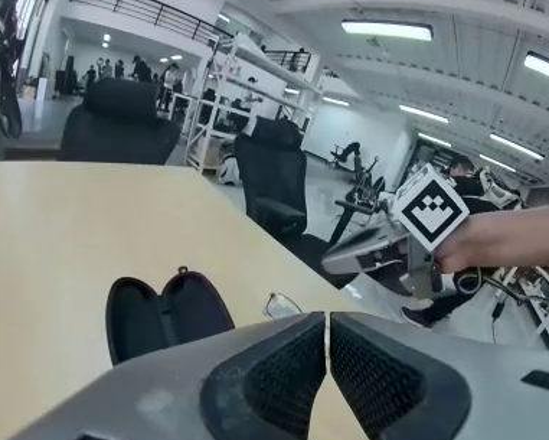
Question: What depth does the camera see the point at [373, 123] at, in cm? Number only.
Answer: 414

Question: What depth does the camera see the case located at [169, 312] at, in cm? Number only.
Answer: 27

Question: What depth does the camera see the point at [448, 62] at, in cm? Number only.
Answer: 205

Question: What depth does the camera see the point at [503, 74] at, in cm? Number only.
Answer: 149

Question: What depth does the camera see the point at [480, 56] at, in cm? Number only.
Answer: 151

